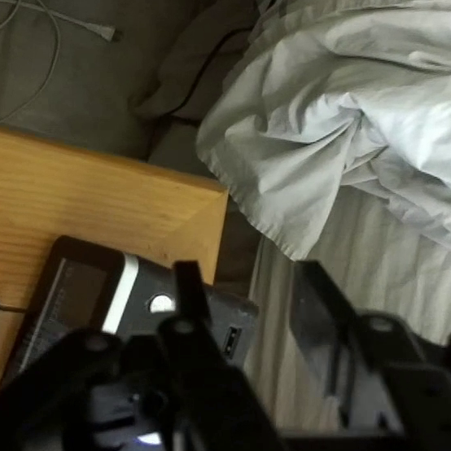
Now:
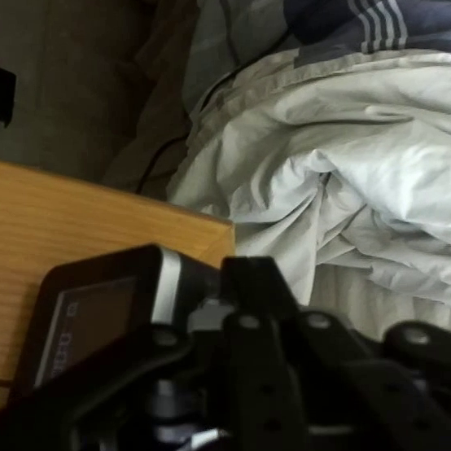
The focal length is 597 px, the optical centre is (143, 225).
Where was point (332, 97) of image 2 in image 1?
[385, 31]
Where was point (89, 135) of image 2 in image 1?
out of view
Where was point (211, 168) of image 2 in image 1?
[259, 79]
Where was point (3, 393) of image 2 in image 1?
[19, 317]
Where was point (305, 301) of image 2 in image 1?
[323, 218]
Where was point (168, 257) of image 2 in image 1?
[129, 261]
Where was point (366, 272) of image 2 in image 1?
[384, 201]
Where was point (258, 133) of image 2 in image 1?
[307, 56]
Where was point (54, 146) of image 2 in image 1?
[131, 2]
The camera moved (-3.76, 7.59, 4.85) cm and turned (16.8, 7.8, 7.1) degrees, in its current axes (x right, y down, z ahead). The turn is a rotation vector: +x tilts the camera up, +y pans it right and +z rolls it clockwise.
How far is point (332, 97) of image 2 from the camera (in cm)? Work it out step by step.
Match in image 1: (385, 31)
Lens distortion: small
With the camera's turn undone = (385, 31) rotated by (-16.8, -7.8, -7.1) degrees = (272, 196)
Disparity in y = 196 − 97 = 99 px
Pixels from centre = 196 − 225 = -29 px
Depth = (focal length × move down − pixels from centre × move ahead) / disparity = (597 × 7.59 − (-29) × 4.85) / 99 = (4531.23 − (-140.65)) / 99 = 4671.88 / 99 = 47.2 cm
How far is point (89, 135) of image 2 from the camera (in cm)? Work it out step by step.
Match in image 1: out of view, so can't triangulate
Depth ≈ 102.5 cm
